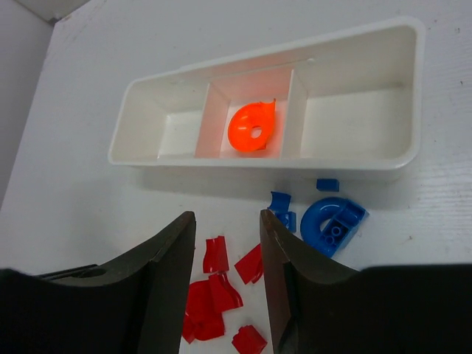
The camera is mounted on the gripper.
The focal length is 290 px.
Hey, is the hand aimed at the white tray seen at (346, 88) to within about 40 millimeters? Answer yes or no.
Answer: no
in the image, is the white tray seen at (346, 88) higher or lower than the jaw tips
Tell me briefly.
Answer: The white tray seen at (346, 88) is higher in the image.
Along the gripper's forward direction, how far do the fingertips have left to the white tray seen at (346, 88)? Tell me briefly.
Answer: Approximately 131 millimeters.
